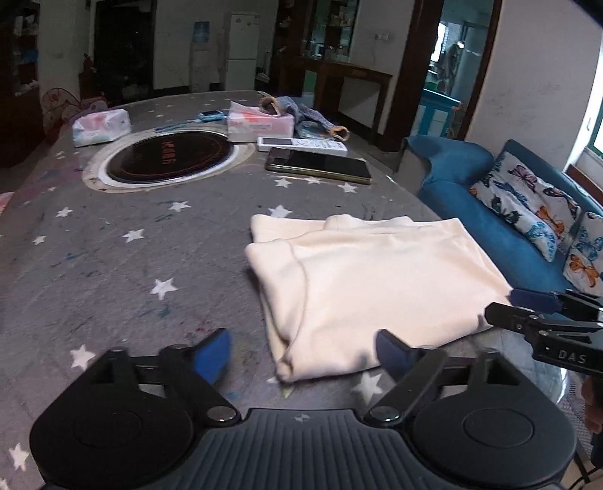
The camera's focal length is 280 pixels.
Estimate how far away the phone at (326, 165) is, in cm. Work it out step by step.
True span: about 15.9 cm
Opposite edges: (267, 157), (369, 172)
Span in the image = sqrt((369 - 267)^2 + (172 - 157)^2) = 103 px
Distance from the camera = focal length * true span / span in the image = 280 * 15.9 / 103 = 43.2 cm
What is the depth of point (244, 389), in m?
0.169
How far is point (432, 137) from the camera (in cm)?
119.8
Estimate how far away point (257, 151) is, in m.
0.444
